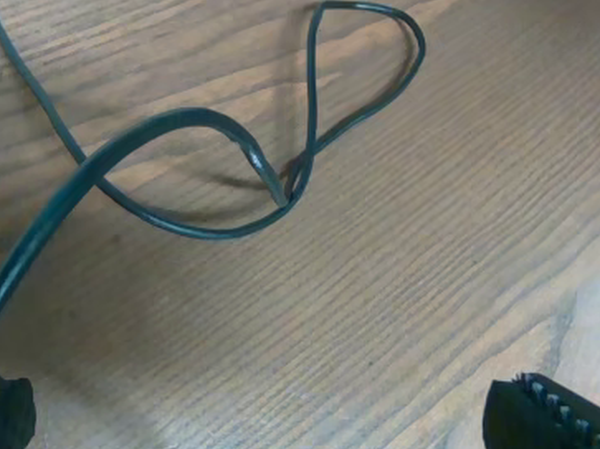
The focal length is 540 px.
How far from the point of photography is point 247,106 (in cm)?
28.9

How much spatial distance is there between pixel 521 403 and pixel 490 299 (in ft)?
0.67

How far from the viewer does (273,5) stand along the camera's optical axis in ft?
1.05

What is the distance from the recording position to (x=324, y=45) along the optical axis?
0.32 m

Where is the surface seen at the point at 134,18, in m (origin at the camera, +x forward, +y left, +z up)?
(0.286, 0.091, 0.113)

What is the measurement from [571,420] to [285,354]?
0.17 metres

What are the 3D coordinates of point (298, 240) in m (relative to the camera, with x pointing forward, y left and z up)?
(0.271, 0.001, -0.008)

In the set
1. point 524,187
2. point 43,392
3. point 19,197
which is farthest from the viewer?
point 524,187

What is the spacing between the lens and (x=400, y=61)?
33.7 centimetres

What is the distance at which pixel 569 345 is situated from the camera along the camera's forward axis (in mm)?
301

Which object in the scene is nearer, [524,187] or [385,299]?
[385,299]

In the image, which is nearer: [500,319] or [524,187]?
[500,319]

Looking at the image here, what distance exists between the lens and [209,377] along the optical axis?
23.3 cm

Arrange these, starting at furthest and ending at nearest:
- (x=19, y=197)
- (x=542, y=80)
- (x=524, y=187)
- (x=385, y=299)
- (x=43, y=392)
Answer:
(x=542, y=80) → (x=524, y=187) → (x=385, y=299) → (x=19, y=197) → (x=43, y=392)

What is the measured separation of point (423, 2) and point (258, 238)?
0.693ft

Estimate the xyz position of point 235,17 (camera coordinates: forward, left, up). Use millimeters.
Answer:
(308, 38, 121)

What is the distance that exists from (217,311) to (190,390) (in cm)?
3.6

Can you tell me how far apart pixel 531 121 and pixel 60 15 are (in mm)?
290

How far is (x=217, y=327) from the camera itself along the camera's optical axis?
0.24 meters

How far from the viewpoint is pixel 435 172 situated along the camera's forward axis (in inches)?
12.35

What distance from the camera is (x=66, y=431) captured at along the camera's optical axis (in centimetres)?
20.7

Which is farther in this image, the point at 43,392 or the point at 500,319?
the point at 500,319

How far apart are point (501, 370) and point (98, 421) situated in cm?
19.7
